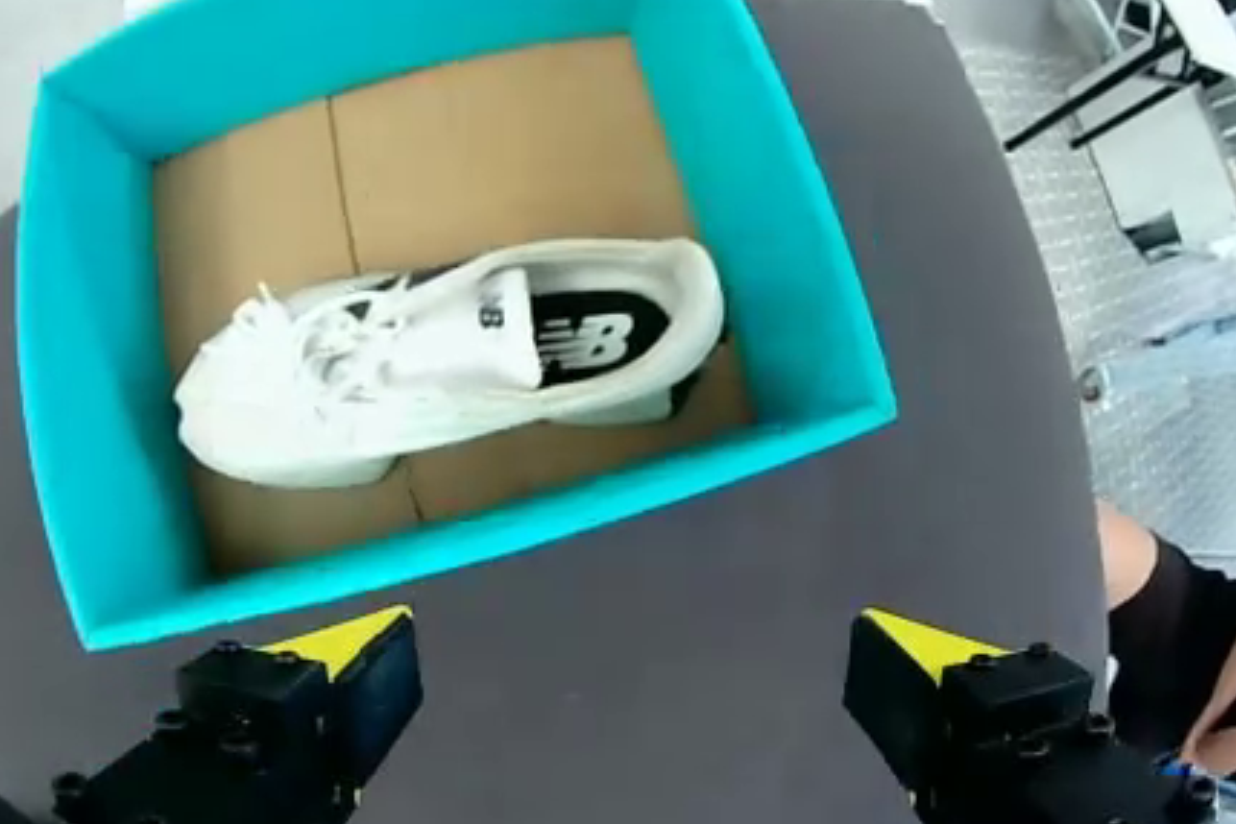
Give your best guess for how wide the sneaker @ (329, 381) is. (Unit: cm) 7.3
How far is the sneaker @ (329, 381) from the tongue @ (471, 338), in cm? 6.5
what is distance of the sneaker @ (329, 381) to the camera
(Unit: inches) 9.3
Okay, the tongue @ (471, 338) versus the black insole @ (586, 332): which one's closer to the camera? tongue
